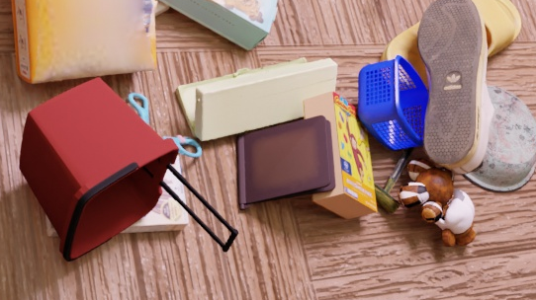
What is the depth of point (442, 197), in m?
1.07
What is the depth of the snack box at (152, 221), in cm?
96.9
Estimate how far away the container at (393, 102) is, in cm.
112.0
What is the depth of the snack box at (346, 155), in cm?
106.6
